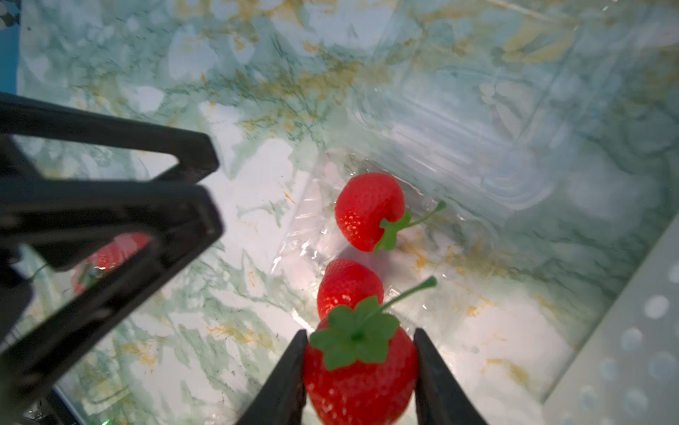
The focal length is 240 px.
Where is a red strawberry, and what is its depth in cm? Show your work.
Position in the image: (350, 282)
Edge pixels: (318, 291), (377, 276)
Apparent size = sqrt((377 - 318)^2 + (291 - 276)^2) = 61 px
Physical size: about 3.5 cm
Depth = focal length * physical size / apparent size = 240 * 3.5 / 61 = 13.8 cm
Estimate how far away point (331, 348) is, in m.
0.08
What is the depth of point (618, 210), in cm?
10.9
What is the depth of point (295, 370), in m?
0.07
